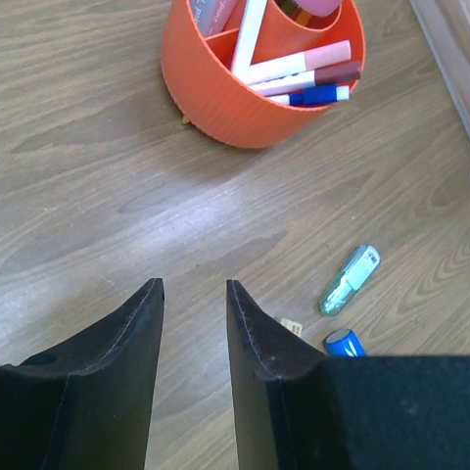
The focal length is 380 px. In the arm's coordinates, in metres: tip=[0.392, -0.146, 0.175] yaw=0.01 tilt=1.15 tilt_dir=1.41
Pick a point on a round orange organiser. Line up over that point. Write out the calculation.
Round orange organiser: at (237, 117)
Where the gripper would land: (128, 310)
Error right in the image ~ 0.060 m
Error up in the image ~ 0.136 m
Image right, in the arm's axes = (cos(yaw), sin(yaw)) = (cos(0.01), sin(0.01)) = (1.000, 0.010)
Image up, in the arm's axes = (-sin(yaw), cos(yaw)) = (-0.010, 1.000)
Move = error right * image right + error up * image up = 0.060 * (1.000, 0.010) + 0.136 * (-0.010, 1.000) = (0.059, 0.137) m
Goal = tip + move = (0.392, -0.146) + (0.059, 0.137) = (0.451, -0.009) m
Distance to move = sqrt(0.059**2 + 0.137**2) = 0.149 m
Lined up to begin with (within 0.02 m)? 0.149 >= 0.02, so no
